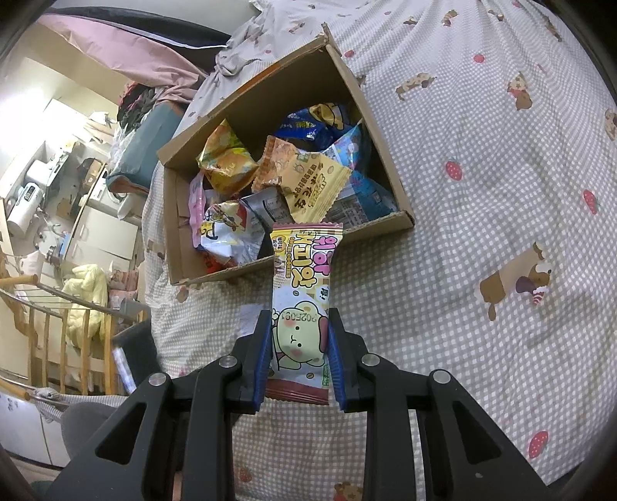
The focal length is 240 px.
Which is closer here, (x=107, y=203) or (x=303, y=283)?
(x=303, y=283)

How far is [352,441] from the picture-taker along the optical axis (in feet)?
0.550

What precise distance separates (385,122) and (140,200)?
0.943 meters

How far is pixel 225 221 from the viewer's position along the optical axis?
0.247 m

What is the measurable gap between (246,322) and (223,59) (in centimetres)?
120.0

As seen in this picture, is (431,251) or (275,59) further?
(275,59)

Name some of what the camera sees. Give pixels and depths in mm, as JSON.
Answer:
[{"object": "pink-and-yellow cookie packet", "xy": [303, 301], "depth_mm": 107}, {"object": "bedspread", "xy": [482, 216], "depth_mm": 166}, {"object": "open cardboard box", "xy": [386, 162], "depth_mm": 148}]

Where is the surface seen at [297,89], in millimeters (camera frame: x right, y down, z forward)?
(-2, -185, 216)

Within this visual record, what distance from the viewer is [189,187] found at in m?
0.332

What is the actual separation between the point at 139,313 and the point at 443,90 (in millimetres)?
1827

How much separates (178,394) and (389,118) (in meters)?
0.347

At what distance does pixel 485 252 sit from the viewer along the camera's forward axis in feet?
0.510

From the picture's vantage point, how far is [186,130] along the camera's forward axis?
35.3 cm

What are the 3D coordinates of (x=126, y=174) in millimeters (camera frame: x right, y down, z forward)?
(-445, -212, 465)

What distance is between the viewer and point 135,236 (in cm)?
231.9

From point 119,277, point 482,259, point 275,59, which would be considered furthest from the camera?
point 119,277

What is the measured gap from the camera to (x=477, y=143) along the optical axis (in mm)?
179

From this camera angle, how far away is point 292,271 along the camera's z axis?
4.39 inches
